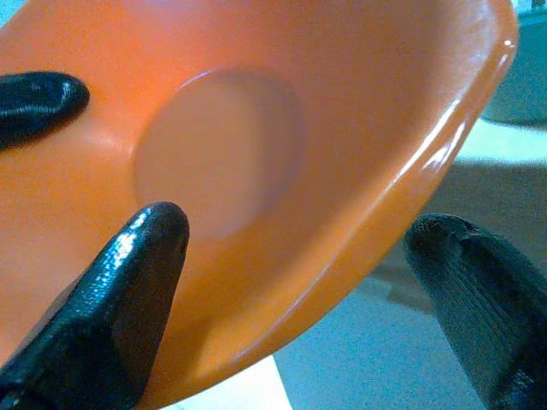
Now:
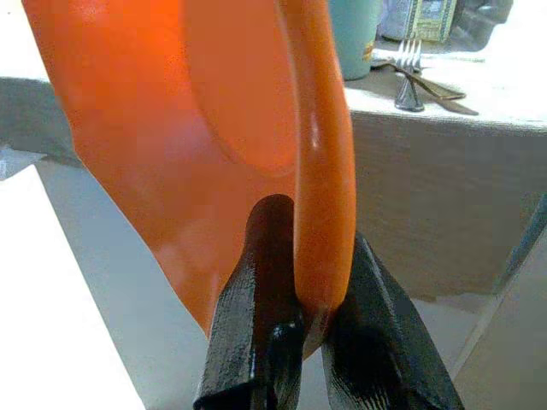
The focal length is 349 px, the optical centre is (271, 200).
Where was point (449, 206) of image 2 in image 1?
out of view
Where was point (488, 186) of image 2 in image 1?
out of view
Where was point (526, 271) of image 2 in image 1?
out of view
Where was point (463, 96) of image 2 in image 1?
out of view
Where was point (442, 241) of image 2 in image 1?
out of view
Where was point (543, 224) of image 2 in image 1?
out of view
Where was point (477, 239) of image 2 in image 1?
out of view
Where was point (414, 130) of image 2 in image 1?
out of view
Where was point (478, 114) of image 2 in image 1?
out of view
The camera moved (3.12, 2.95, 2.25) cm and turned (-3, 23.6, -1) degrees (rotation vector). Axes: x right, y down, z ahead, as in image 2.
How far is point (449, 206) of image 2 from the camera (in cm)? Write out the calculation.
Match in image 1: out of view, so can't triangulate
Depth by eye: about 28.2 cm
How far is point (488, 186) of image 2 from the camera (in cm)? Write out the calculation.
Match in image 1: out of view, so can't triangulate
Depth by eye: about 26.4 cm
